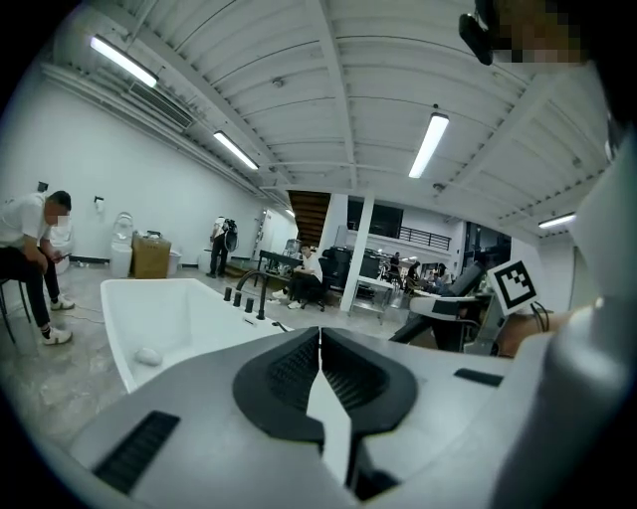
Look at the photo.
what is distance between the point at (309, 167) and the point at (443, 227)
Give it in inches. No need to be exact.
233 in
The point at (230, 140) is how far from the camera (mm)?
2012 mm
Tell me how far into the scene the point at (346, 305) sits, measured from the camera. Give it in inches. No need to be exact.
124 in
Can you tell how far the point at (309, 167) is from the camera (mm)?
3180 mm
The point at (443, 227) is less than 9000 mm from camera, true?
yes
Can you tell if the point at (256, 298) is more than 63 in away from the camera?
yes
